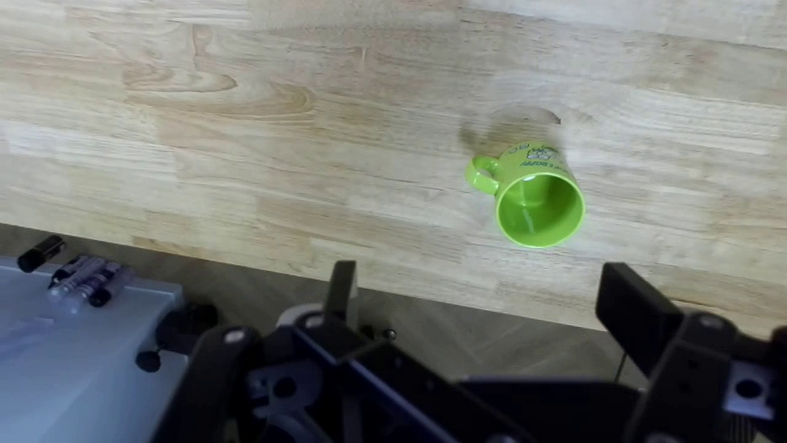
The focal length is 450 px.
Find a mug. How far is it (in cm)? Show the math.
Position in the image: (548, 191)
Edge pixels: (504, 152), (564, 240)
Size in the image = sqrt((564 - 504)**2 + (240 - 152)**2) = 107 px
Physical size ~ 11.5 cm
Distance = focal length * physical size / size in the image = 450 * 11.5 / 107 = 48.4 cm
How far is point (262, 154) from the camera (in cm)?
56.8
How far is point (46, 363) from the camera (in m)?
1.324
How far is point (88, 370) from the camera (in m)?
1.328
